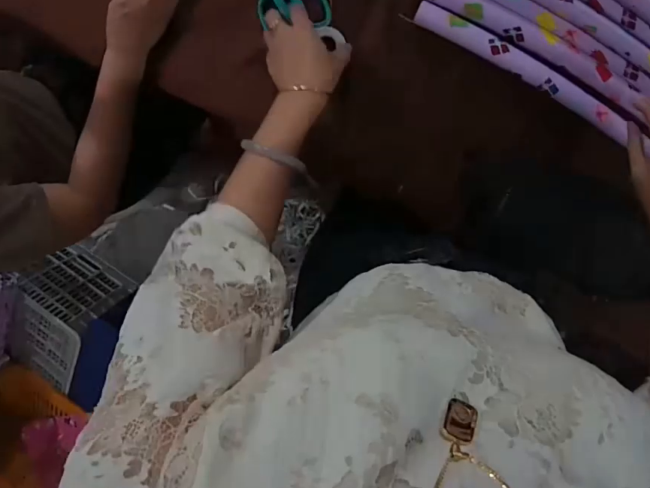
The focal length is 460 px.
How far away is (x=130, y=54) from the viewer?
50.4 centimetres

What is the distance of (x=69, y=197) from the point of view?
533 mm

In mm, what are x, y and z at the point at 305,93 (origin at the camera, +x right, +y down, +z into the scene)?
(-18, -148, 437)

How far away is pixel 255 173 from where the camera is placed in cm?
41.0

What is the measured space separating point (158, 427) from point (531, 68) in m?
0.512

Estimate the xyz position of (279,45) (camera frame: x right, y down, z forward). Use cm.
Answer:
(-4.7, -21.2, 46.0)

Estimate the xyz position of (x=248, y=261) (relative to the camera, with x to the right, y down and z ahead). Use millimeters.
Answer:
(-61, 14, 365)

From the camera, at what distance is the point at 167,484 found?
165 millimetres

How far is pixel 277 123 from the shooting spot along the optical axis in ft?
1.391

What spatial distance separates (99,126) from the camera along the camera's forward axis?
531 millimetres

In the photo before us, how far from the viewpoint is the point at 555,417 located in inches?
8.47

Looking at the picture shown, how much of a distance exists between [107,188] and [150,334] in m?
0.393

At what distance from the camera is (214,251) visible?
0.367 metres

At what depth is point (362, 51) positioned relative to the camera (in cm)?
51.3
